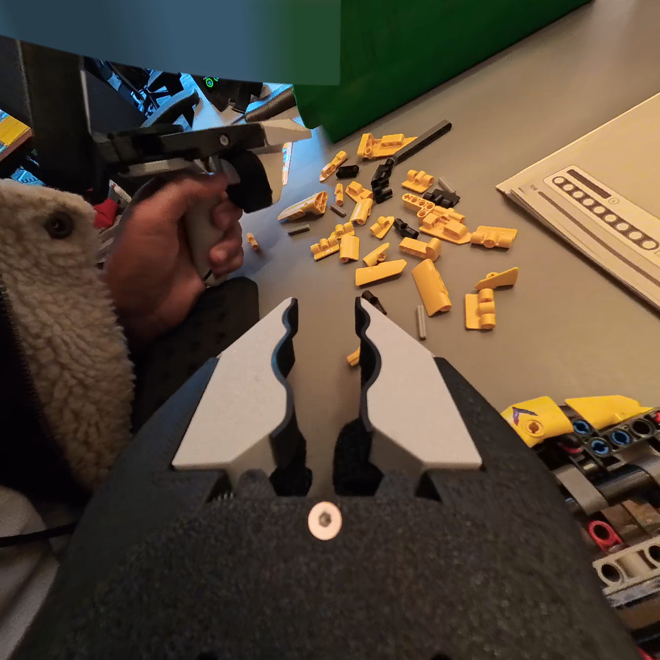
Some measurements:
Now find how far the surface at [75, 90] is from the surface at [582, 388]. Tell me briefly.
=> approx 308 millimetres
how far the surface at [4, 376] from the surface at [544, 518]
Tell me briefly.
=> About 234 millimetres.
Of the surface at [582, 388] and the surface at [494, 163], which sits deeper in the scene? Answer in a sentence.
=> The surface at [494, 163] is farther.
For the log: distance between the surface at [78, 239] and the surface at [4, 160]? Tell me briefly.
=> Roughly 3571 millimetres.
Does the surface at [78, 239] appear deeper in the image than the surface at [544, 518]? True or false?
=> True.
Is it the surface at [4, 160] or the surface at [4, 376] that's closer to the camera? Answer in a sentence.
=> The closer one is the surface at [4, 376].
